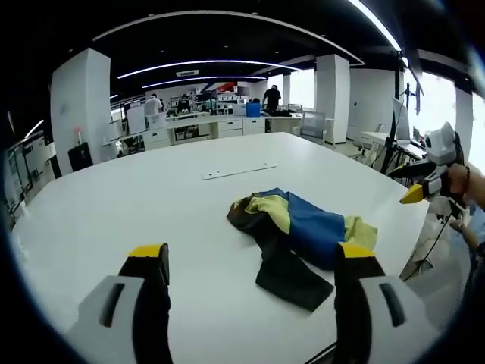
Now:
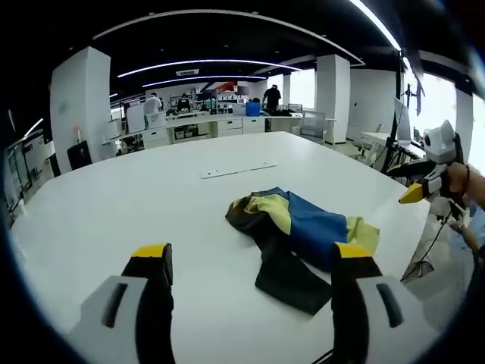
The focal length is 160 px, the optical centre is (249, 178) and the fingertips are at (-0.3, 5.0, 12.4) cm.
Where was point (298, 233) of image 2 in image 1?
[297, 232]
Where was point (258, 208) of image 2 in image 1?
[258, 208]
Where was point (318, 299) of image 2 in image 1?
[317, 296]
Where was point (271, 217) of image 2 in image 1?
[271, 217]
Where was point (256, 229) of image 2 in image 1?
[256, 229]
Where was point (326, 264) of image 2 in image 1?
[326, 262]
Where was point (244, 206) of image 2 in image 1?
[245, 207]
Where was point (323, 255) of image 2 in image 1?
[322, 254]
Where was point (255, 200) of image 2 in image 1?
[256, 200]
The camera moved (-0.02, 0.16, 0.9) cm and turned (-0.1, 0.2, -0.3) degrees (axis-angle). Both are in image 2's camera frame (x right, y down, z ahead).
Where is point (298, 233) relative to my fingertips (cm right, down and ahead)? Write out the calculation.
Match in image 1: (297, 232)
Lens distortion: small
With the camera's turn undone = (297, 232) rotated by (0.1, -0.2, 0.3) degrees = (296, 232)
Shift in x = 296 − 298 = -2 px, too small to triangulate
Depth by eye ≈ 25.3 cm
Right of the camera ≈ 8.3 cm
Down from the camera ≈ 9.3 cm
Offset = (right, down, depth) − fingertips = (8.3, 9.3, 25.3) − (-0.3, 5.0, 12.4) = (8.6, 4.3, 12.9) cm
If I closed now, would that point be between the fingertips? no
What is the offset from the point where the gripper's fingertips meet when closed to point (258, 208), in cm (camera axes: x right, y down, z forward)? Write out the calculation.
Match in image 1: (258, 208)
Lens distortion: small
With the camera's turn undone = (258, 208) rotated by (0.1, -0.2, 0.3) degrees = (257, 208)
Shift in x = 257 − 258 = -1 px, too small to triangulate
Depth by eye ≈ 33.0 cm
Right of the camera = (x − centre x) × depth / focal length = (258 − 249) × 33.0 / 160 = 1.9 cm
Down from the camera = (y − centre y) × depth / focal length = (208 − 178) × 33.0 / 160 = 6.2 cm
Offset = (right, down, depth) − fingertips = (1.9, 6.2, 33.0) − (-0.3, 5.0, 12.4) = (2.2, 1.2, 20.6) cm
If I closed now, would that point be between the fingertips? no
